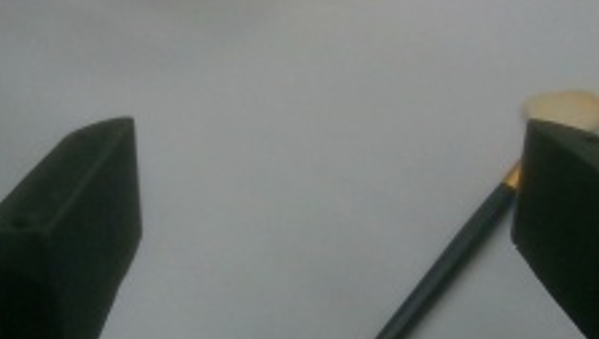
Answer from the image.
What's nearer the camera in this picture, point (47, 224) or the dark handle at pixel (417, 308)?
Point (47, 224).
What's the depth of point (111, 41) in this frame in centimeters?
29.0 cm.
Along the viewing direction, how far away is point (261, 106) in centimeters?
24.6 cm.
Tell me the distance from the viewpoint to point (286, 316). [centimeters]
18.6 cm.
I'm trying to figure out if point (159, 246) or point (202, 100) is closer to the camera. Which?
Point (159, 246).
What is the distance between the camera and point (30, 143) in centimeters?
25.0 cm.
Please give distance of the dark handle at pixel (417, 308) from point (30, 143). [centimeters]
17.5 cm.
